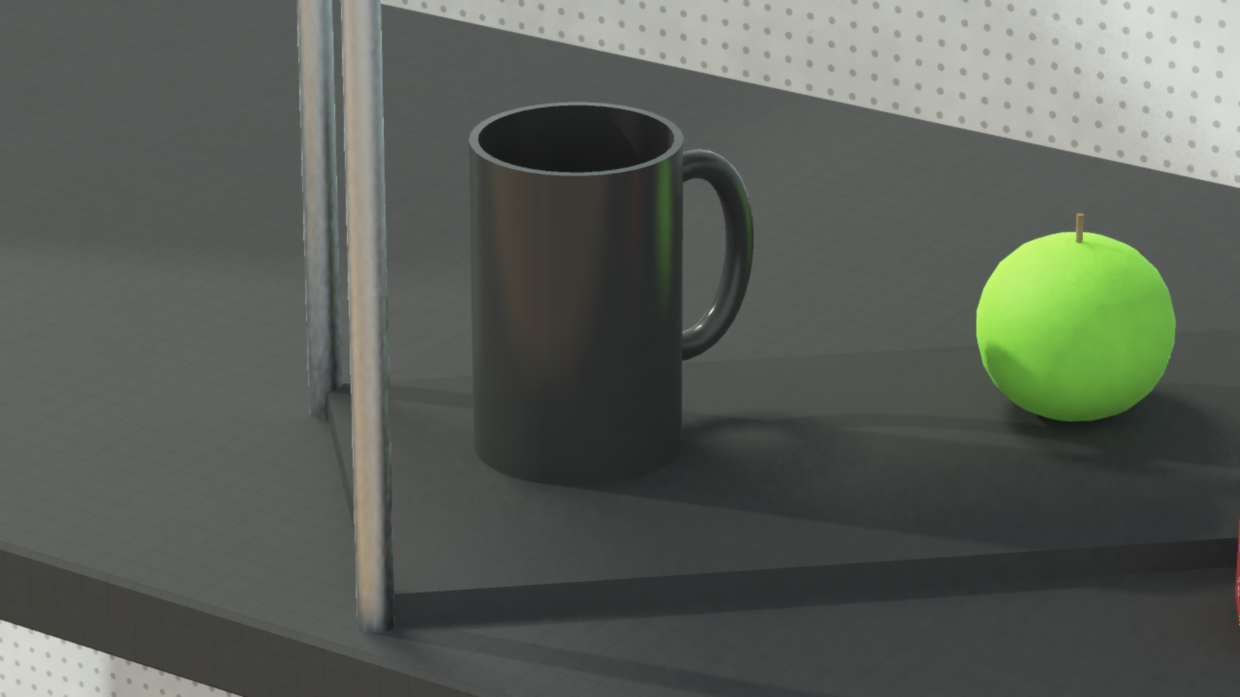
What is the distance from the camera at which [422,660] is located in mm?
1427

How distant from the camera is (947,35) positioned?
2.10 meters

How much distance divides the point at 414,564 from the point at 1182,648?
249 mm

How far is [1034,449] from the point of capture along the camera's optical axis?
1552 mm

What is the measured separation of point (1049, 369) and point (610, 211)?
0.549ft

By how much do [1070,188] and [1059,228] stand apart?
0.151ft

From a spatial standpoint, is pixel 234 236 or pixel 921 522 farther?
pixel 234 236

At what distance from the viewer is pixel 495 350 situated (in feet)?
4.98

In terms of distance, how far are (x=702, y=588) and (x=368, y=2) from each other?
9.12 inches

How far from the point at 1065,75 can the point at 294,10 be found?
1.161ft

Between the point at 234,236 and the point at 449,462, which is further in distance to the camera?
the point at 234,236

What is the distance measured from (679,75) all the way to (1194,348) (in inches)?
14.80

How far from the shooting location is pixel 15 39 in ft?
6.52

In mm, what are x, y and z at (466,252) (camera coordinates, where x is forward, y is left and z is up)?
(1752, 60, 37)

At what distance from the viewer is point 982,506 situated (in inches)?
59.40

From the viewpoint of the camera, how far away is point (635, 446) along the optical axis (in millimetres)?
1525

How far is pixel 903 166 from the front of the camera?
72.43 inches

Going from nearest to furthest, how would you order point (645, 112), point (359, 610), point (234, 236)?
1. point (359, 610)
2. point (645, 112)
3. point (234, 236)

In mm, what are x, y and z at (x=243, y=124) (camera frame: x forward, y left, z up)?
(1886, 157, 94)

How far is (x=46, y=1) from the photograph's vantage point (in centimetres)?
203.7

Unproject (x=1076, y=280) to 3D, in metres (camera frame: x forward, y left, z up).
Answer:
(1.541, -0.156, 0.023)

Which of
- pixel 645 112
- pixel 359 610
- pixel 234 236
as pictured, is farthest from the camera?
pixel 234 236
